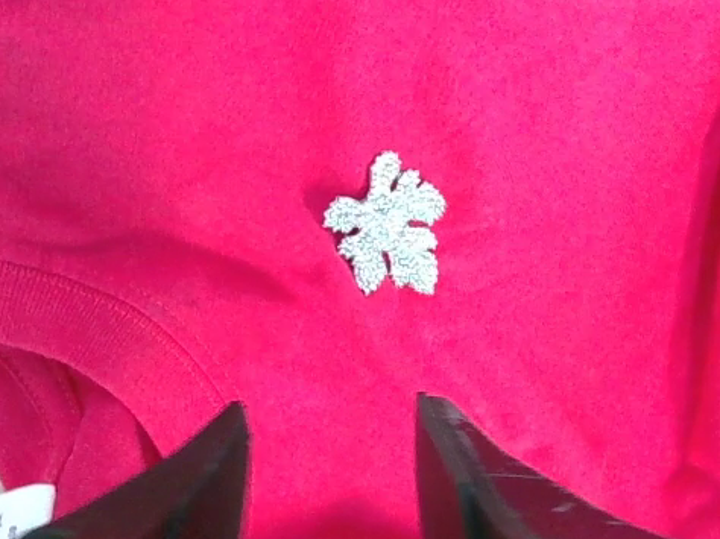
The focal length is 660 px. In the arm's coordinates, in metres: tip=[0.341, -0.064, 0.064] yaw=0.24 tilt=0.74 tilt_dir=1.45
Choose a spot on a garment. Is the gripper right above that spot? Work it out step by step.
Garment: at (688, 327)
Spot straight below the gripper: (290, 365)
Offset right in the image: about 0.136 m
Offset up in the image: about 0.005 m
Image right, in the arm's axes = (cos(yaw), sin(yaw)) = (cos(0.24), sin(0.24)) = (0.971, 0.238)
Image up, in the arm's axes = (-sin(yaw), cos(yaw)) = (-0.238, 0.971)
Move = offset right * image right + offset up * image up = 0.136 * (0.971, 0.238) + 0.005 * (-0.238, 0.971) = (0.131, 0.037) m
New position = tip + move = (0.341, -0.064) + (0.131, 0.037) = (0.472, -0.027) m
Distance to move = sqrt(0.131^2 + 0.037^2) = 0.136 m
Lined up (within 0.02 m)? 0.136 >= 0.02, so no
